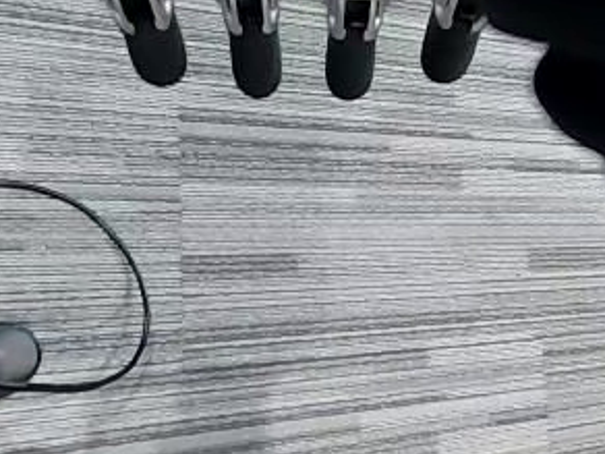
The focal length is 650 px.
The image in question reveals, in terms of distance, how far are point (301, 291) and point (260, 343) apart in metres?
0.072

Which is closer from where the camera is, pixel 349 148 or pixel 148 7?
pixel 148 7

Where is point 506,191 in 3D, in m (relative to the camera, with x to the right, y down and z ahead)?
(0.268, -0.046, 0.832)

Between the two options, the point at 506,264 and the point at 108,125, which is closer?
the point at 108,125

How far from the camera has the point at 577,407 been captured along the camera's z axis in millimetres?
849

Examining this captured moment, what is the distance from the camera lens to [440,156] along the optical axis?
2.616ft

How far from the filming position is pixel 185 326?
0.672 m

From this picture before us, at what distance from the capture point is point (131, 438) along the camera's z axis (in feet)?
2.115

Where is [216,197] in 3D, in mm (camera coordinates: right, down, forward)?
(-90, -31, 693)

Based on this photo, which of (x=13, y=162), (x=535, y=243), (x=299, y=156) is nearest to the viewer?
(x=13, y=162)

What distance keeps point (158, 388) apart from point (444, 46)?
56.2 cm

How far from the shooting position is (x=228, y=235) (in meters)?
0.695

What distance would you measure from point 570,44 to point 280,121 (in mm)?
677

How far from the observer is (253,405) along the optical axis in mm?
690

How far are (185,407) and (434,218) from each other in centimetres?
36.2

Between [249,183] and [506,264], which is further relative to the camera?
[506,264]

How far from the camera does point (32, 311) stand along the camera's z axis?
0.623 meters

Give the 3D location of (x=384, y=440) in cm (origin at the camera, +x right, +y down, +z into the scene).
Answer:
(9.5, 24.6, 74.1)

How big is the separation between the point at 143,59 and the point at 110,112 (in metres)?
0.522

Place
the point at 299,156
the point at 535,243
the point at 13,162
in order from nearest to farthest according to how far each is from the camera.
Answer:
the point at 13,162, the point at 299,156, the point at 535,243

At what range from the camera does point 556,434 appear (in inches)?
32.80

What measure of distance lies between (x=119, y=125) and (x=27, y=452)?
0.320 meters

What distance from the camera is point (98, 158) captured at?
25.80 inches
